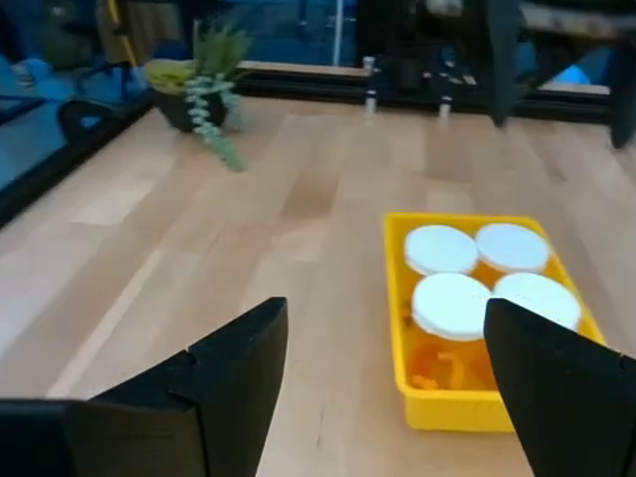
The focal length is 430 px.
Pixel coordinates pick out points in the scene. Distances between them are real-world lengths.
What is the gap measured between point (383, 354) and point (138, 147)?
0.407 meters

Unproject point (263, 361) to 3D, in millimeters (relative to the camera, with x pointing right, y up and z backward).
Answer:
(-11, -24, -86)

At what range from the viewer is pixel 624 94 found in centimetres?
22.8

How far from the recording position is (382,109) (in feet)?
2.095

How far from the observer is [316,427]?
0.818 ft

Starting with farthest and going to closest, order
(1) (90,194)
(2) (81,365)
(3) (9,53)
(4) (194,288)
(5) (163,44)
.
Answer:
(3) (9,53), (5) (163,44), (1) (90,194), (4) (194,288), (2) (81,365)

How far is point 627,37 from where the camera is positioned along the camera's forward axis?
23.8 cm

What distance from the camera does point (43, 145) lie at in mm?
2477

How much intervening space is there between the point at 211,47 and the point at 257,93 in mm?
153

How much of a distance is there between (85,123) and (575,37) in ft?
1.800

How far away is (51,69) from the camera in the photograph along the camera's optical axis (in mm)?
3361

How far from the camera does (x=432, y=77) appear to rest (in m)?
0.643

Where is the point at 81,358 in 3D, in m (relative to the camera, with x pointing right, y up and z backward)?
(-0.156, -0.079, -0.287)

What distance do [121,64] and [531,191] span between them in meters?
3.051

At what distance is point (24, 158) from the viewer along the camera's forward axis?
2344 mm

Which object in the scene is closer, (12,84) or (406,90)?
(406,90)

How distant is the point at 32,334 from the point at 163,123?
363 millimetres

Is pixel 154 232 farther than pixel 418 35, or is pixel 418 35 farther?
pixel 418 35

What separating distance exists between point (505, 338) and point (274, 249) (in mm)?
297

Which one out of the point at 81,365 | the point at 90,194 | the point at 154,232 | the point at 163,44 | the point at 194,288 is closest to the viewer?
the point at 81,365

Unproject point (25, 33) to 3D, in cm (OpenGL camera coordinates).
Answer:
(-210.0, 147.4, -316.6)

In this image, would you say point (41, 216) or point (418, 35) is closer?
point (41, 216)

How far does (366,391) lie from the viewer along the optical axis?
267 mm
